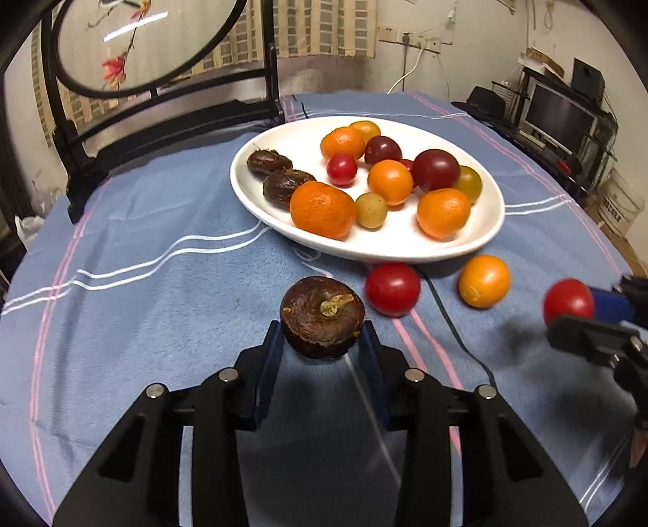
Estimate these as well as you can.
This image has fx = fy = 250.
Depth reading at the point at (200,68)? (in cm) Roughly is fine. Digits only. 54
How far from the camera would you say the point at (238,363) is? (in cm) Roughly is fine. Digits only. 9
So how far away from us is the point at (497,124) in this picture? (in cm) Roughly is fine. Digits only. 75
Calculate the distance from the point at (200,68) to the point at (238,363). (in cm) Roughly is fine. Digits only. 89
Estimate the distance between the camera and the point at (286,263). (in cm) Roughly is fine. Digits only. 17
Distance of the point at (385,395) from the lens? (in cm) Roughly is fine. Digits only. 7
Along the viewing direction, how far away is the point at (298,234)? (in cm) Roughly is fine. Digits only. 14
